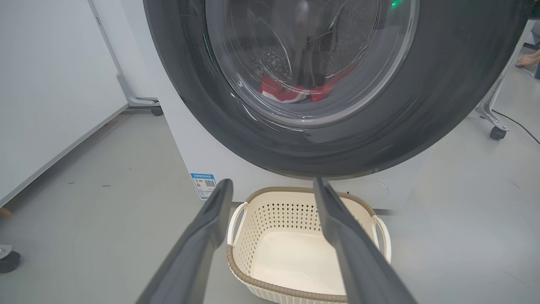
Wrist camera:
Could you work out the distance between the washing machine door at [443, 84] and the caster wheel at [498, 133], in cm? about 93.0 centimetres
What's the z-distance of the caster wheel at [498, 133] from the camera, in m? about 0.862 metres
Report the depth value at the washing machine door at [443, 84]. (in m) about 0.300 metres
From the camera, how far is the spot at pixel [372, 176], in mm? about 499 millimetres
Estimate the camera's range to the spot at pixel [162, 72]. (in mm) about 395 millimetres
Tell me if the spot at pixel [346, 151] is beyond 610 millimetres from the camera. no
